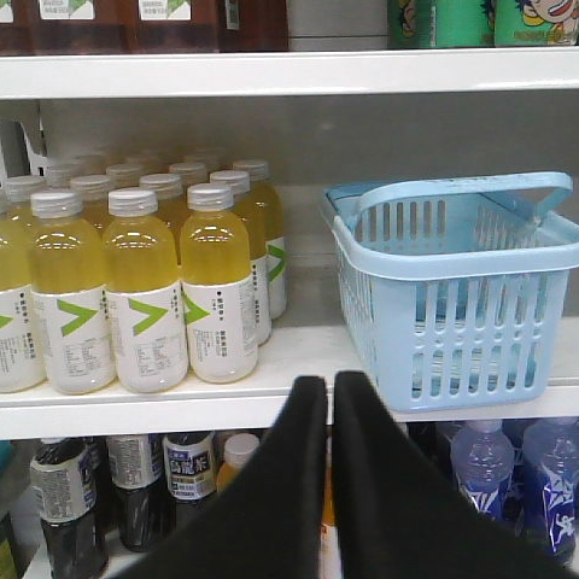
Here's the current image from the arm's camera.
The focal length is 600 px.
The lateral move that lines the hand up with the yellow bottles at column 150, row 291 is 14.6 cm to the left.
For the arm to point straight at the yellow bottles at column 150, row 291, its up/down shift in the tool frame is 13.9 cm down.
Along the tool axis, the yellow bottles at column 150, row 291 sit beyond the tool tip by 37.5 cm.
